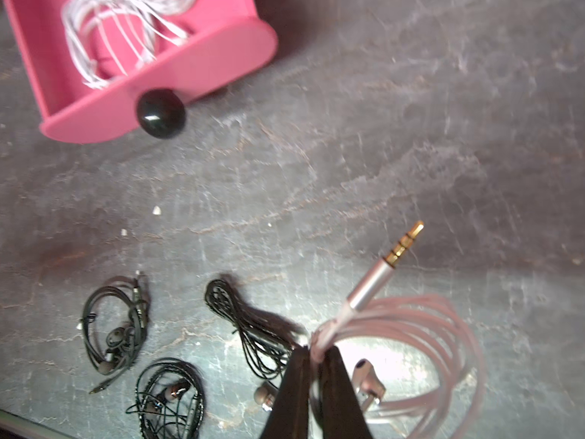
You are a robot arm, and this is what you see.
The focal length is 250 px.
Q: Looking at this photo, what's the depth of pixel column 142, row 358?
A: 27.1 cm
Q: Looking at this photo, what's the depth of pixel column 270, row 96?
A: 22.8 cm
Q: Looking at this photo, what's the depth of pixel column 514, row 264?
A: 15.9 cm
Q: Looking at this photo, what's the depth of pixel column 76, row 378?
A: 30.2 cm
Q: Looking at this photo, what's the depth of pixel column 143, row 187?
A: 27.8 cm
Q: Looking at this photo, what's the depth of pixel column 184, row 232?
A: 25.7 cm
